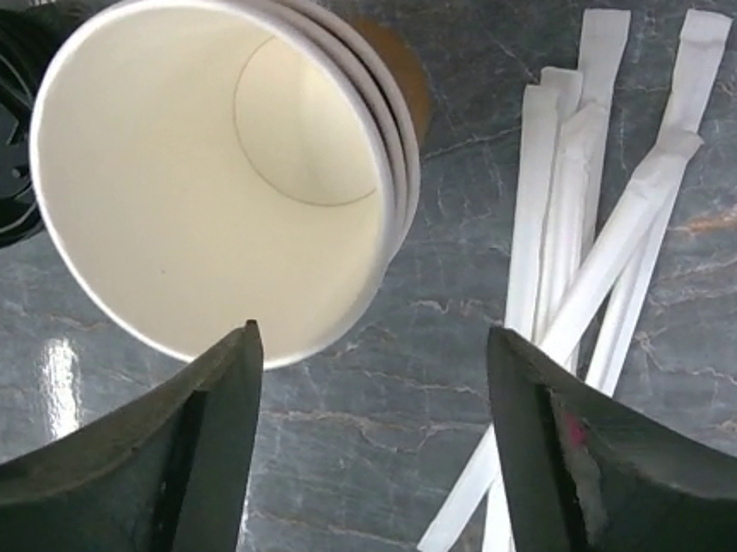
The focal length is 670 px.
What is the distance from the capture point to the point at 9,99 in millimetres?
258

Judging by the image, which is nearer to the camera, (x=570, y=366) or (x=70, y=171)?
(x=70, y=171)

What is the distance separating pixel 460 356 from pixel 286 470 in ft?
0.383

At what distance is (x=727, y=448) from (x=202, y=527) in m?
0.248

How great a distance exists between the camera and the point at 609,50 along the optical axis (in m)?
0.224

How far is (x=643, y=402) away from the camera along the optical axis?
27.9 centimetres

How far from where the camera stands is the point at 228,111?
22.0 cm

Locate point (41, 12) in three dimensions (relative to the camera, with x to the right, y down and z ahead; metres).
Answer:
(-0.135, -0.109, 0.272)

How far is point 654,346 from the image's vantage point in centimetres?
26.7

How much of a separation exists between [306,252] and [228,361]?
0.084 metres

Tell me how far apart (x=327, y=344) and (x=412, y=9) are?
0.135 m

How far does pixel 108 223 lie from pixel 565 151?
154 mm

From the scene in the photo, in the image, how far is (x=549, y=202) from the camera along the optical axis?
0.247 metres

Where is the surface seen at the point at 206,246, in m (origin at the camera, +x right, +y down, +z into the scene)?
(-0.047, -0.009, 0.196)

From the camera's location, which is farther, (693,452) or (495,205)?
(495,205)

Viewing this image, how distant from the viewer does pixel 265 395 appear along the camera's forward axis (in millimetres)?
327

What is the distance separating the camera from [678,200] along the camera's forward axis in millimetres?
241

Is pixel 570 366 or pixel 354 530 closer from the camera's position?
pixel 570 366

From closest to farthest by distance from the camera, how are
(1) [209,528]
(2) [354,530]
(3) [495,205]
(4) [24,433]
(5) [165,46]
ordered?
1. (1) [209,528]
2. (5) [165,46]
3. (3) [495,205]
4. (2) [354,530]
5. (4) [24,433]

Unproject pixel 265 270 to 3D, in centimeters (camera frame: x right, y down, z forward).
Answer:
(-3.0, -0.2, 19.7)

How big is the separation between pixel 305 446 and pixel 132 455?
0.260 meters

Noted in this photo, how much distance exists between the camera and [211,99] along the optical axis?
20.9 centimetres

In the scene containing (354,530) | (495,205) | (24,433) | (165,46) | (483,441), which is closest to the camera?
(165,46)
